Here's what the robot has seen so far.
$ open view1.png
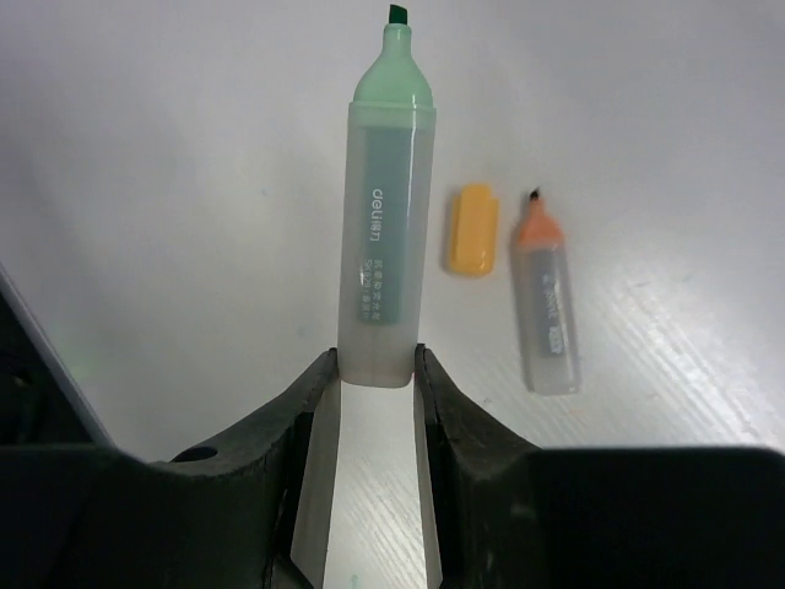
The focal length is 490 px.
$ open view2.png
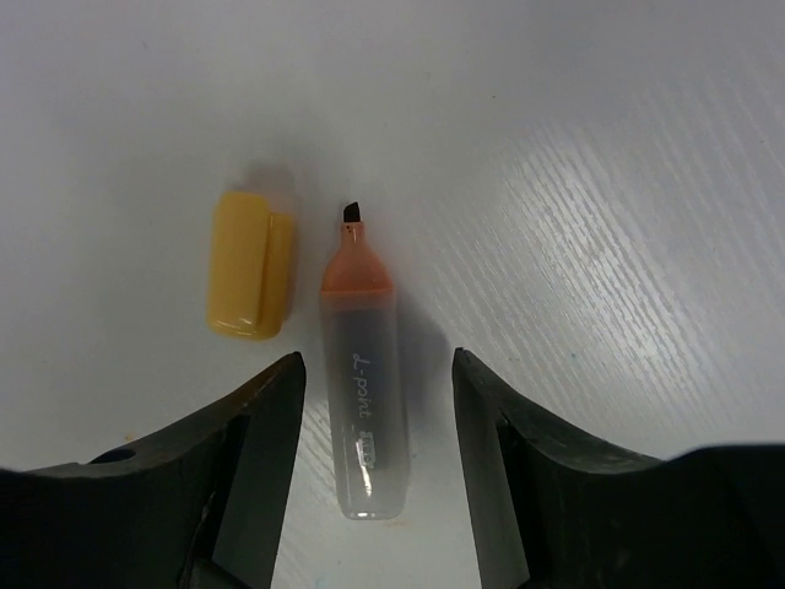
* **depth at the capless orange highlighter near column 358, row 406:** 6 in.
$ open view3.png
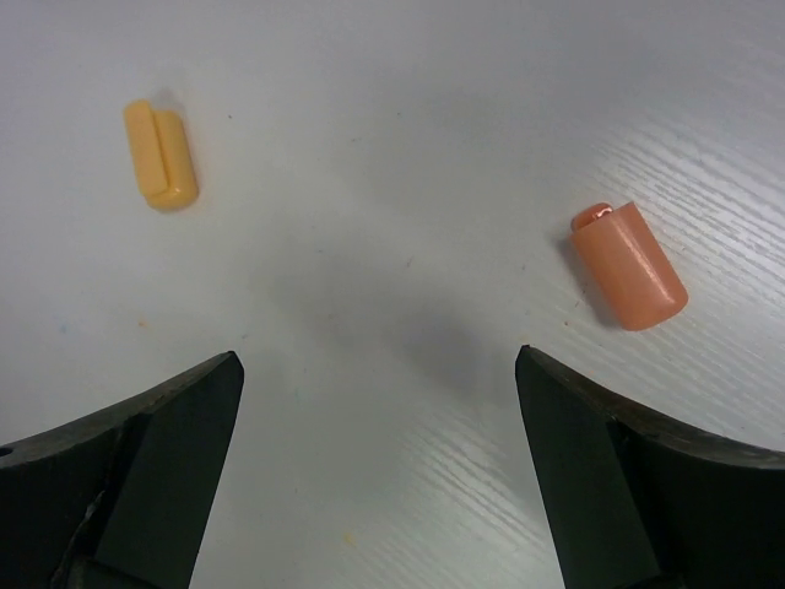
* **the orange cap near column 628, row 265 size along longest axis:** 2 in.
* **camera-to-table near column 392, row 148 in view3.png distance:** 8 in.
